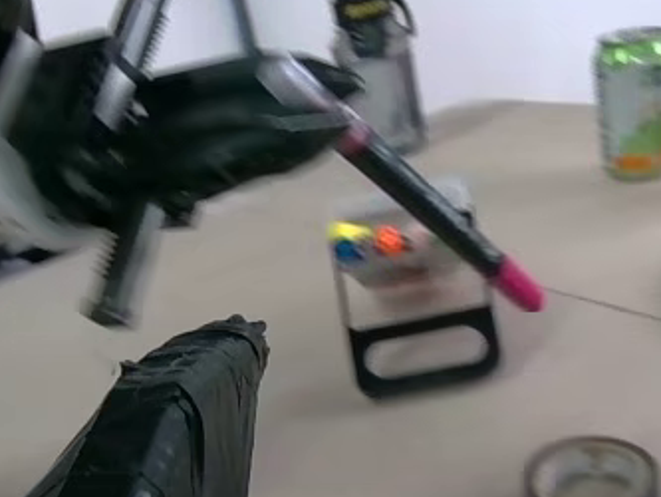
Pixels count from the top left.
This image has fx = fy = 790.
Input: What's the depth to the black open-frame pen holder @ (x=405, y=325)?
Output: About 394 mm.
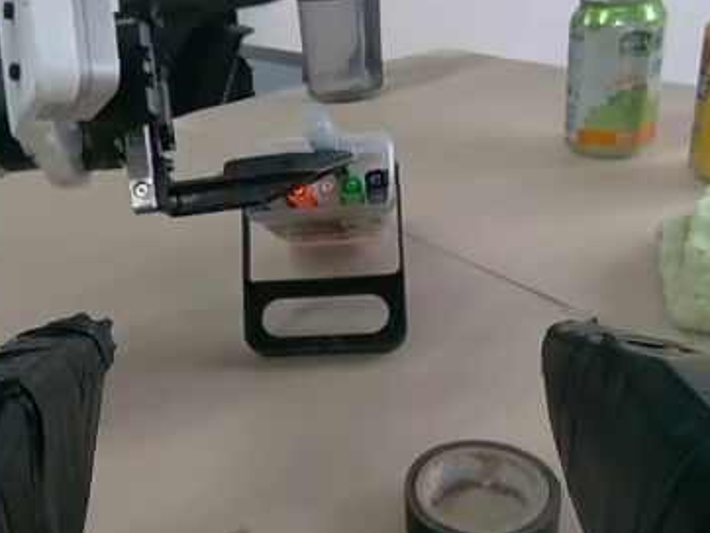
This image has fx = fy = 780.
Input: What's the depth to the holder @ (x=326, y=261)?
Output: About 385 mm.
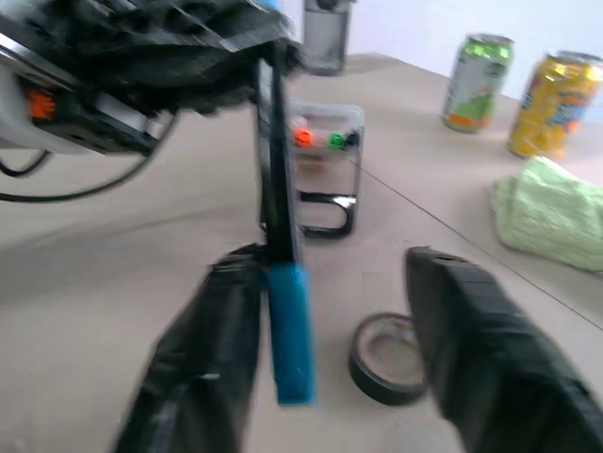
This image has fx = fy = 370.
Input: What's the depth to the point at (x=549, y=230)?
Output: About 280 mm.
